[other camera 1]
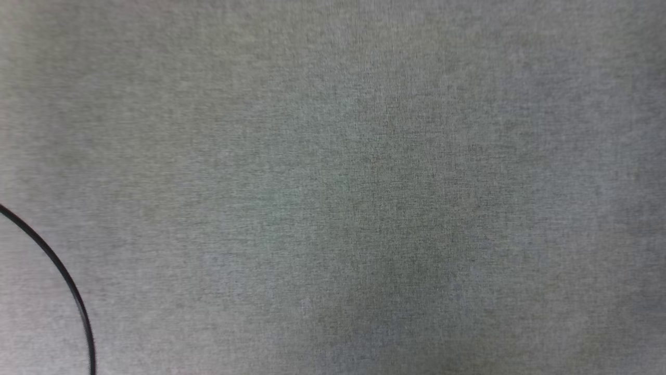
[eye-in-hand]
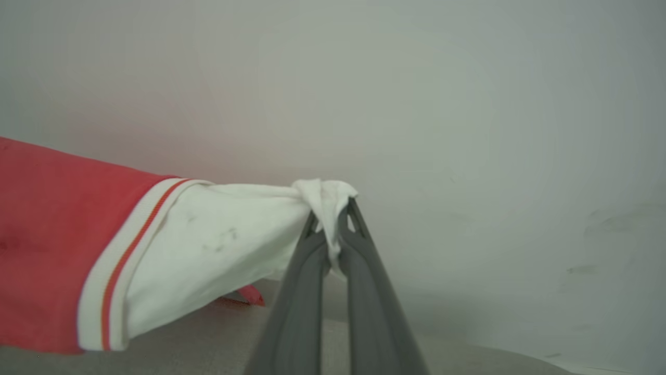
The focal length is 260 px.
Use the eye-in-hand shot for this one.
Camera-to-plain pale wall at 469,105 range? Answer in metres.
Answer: About 0.237m
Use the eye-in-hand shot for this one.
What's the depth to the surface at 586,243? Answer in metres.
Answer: About 0.312m
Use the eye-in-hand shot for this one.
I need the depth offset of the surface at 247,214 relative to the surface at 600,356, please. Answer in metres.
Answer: About -0.344m
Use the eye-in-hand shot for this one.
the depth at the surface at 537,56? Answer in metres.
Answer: About 0.209m
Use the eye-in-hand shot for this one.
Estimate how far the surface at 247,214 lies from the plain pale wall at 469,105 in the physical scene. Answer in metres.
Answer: About 0.225m
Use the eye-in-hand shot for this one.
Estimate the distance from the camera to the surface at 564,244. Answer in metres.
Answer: About 0.317m
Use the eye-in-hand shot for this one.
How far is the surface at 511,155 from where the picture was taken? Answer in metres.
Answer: About 0.260m
